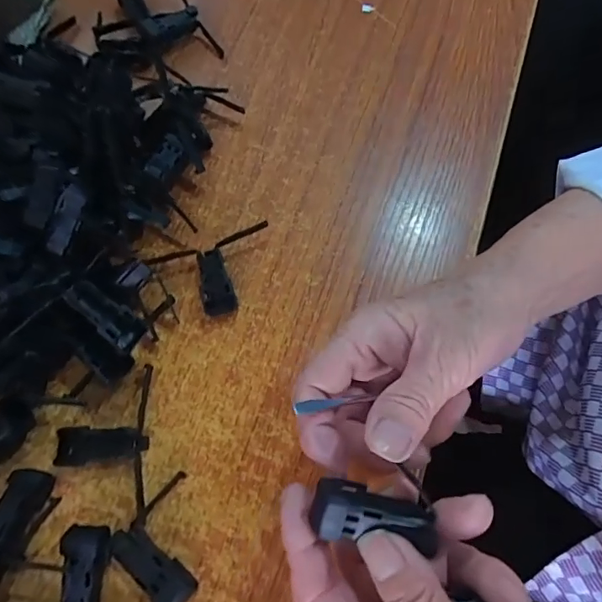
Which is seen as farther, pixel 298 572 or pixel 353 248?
pixel 353 248

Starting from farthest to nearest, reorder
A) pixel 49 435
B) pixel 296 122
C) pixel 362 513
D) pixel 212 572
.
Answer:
pixel 296 122, pixel 49 435, pixel 212 572, pixel 362 513

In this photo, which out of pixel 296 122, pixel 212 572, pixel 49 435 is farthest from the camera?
pixel 296 122

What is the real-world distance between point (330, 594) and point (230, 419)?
11.6 centimetres

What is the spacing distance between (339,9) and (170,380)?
0.343 meters

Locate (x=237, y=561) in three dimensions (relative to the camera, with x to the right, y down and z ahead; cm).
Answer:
(-3.3, 13.6, 25.0)

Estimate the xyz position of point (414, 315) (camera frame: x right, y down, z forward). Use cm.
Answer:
(5.1, 0.7, 21.3)

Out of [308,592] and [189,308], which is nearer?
[308,592]

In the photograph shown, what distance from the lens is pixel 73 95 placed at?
13.26 inches

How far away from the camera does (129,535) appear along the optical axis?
0.246 m

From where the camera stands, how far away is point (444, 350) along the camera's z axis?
199 millimetres

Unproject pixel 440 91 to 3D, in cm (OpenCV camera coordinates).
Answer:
(10.7, -16.0, 36.4)

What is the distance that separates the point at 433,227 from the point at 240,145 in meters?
0.155

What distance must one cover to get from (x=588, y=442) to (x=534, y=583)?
0.315 ft

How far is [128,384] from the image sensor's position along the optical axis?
0.952 ft

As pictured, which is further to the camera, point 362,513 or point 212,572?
point 212,572

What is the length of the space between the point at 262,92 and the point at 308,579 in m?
0.336

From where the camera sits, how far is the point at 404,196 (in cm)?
33.4

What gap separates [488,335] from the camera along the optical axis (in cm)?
20.3

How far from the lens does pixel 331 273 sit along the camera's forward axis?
312 millimetres

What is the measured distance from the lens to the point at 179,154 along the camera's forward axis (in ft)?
1.056

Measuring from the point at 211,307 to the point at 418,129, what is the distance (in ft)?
0.664

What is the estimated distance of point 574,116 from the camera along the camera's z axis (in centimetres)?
69.2
